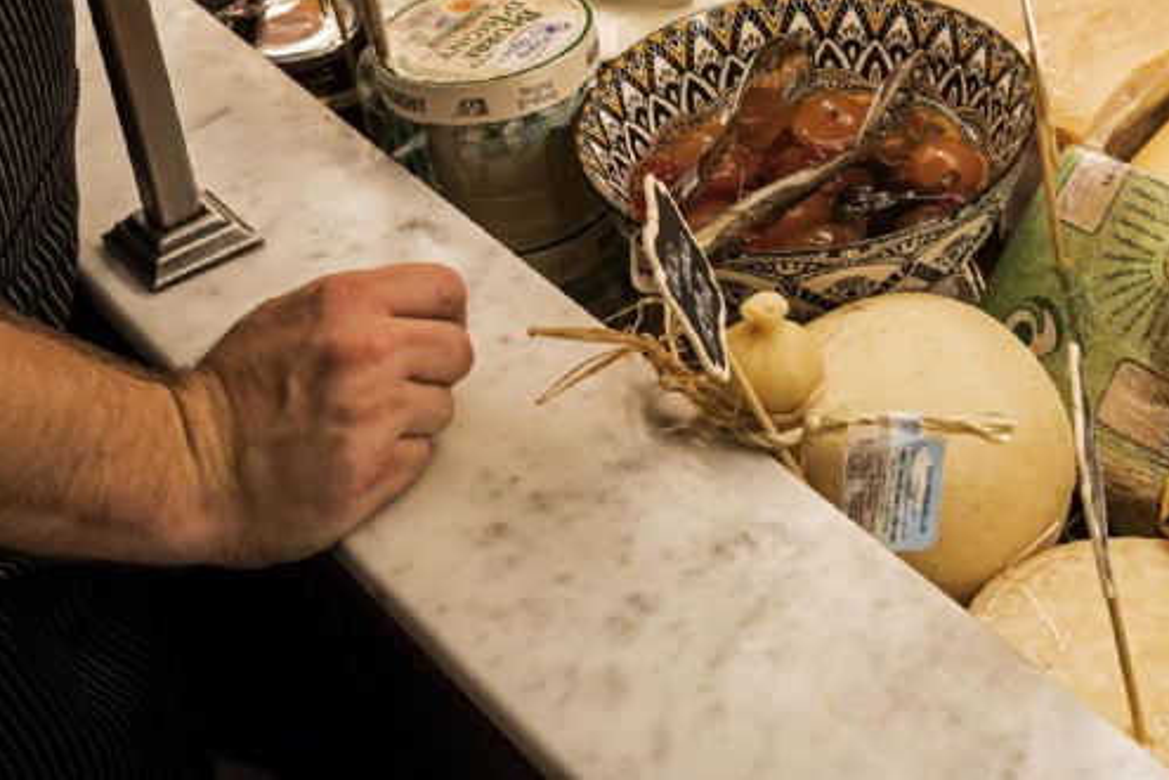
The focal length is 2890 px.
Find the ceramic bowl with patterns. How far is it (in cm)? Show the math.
Position in the image: (834, 46)
Endpoints: (584, 102), (1028, 145)
Size in pixels = √((1028 - 584)² + (145 - 102)²) = 446 px
Physical size ≈ 20.0 cm
Depth = focal length · physical size / size in pixels = 2890 · 20.0 / 446 = 129.6 cm
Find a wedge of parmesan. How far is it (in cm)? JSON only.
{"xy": [1127, 5], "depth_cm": 140.0}
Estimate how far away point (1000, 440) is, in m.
1.130
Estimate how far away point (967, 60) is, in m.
1.302
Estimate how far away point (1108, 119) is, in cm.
134.1
